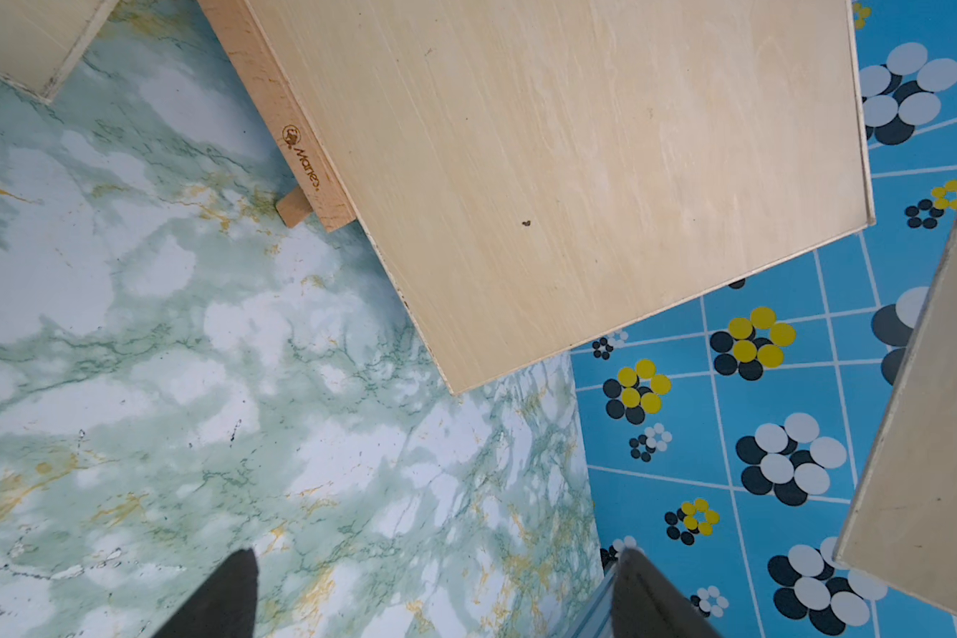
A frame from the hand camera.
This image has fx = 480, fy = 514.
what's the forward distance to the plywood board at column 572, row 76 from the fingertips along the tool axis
Close to 24.3 centimetres.
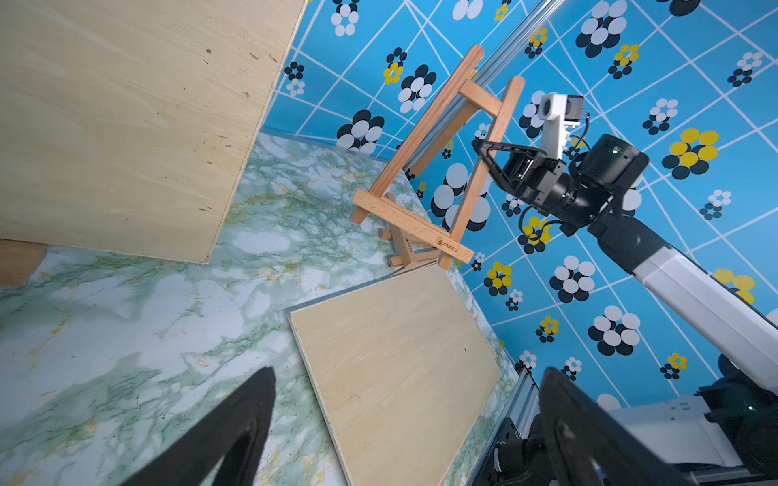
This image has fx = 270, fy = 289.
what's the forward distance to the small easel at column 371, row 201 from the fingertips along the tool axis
Close to 32.2 centimetres.
